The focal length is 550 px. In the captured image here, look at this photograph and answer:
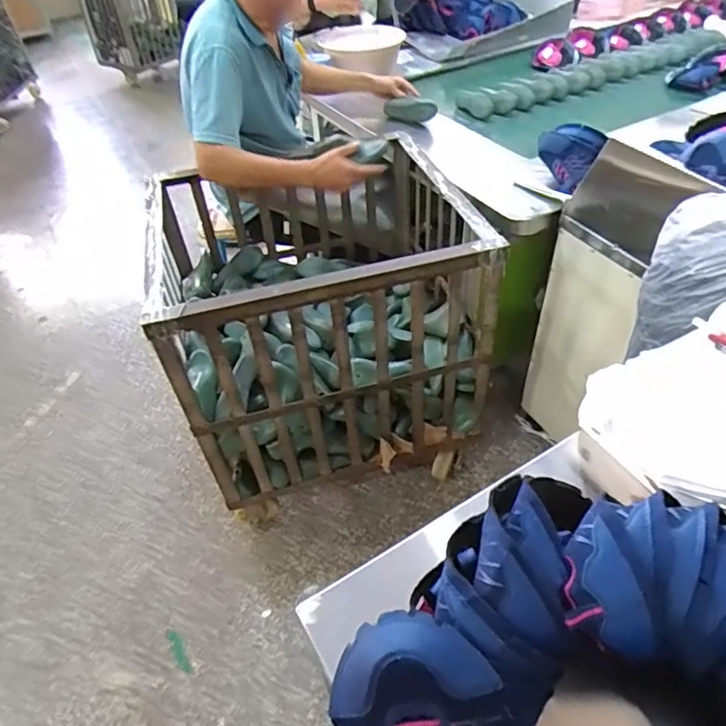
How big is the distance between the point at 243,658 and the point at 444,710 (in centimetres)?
97.6

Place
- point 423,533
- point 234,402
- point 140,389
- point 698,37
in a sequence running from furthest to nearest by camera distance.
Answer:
point 698,37 → point 140,389 → point 234,402 → point 423,533

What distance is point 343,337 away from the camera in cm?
106.4

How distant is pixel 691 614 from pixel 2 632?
153.1cm

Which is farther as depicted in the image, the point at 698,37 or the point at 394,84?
the point at 698,37

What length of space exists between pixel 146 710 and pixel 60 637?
30.0 centimetres

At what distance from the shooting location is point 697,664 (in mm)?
473

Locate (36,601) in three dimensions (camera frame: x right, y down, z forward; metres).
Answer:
(-0.838, 0.611, 1.401)

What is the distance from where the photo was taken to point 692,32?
213.9cm

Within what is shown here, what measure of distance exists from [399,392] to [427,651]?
0.831 m

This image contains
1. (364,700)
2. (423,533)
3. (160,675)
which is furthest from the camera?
(160,675)

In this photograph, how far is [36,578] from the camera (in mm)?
1432

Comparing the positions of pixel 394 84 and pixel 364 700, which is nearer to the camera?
pixel 364 700

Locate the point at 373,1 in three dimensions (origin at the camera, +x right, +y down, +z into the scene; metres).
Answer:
(0.040, -1.336, 2.019)

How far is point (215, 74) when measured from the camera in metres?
1.157

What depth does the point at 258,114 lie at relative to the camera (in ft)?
4.220

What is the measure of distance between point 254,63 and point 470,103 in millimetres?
787

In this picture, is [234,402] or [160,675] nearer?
[234,402]

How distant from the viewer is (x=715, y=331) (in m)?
0.724

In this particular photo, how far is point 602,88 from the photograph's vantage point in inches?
73.37

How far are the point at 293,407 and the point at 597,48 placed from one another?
6.119 feet

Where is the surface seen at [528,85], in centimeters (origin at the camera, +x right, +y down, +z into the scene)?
(54.3, -91.3, 179.5)

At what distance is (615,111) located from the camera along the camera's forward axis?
1.817 metres
